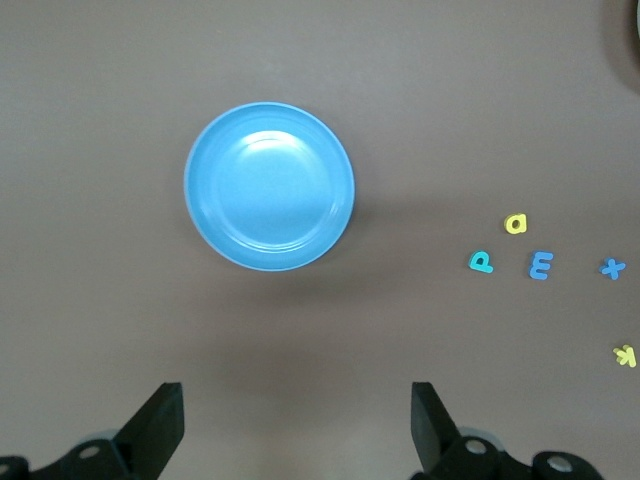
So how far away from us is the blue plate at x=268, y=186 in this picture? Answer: 473 mm
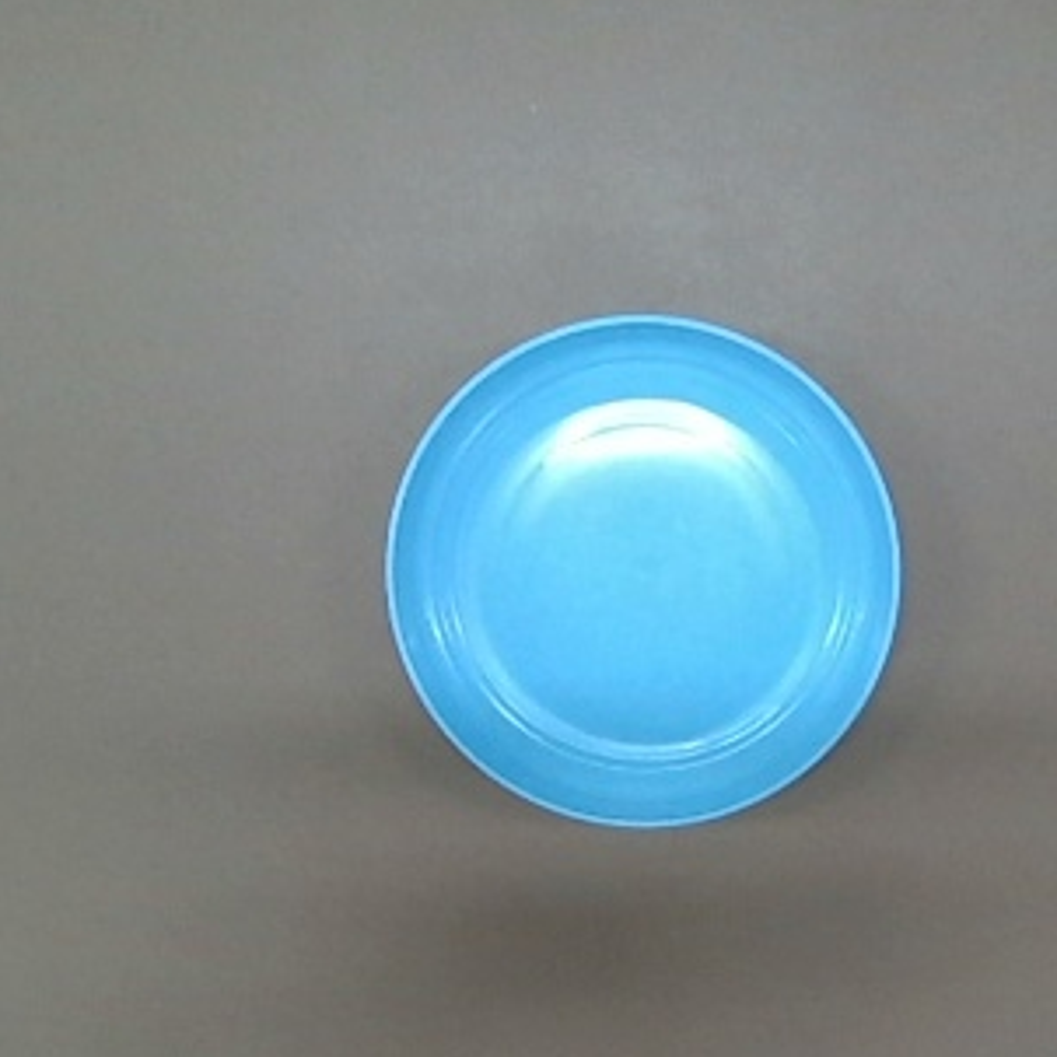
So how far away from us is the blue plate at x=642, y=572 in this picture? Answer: 544 mm
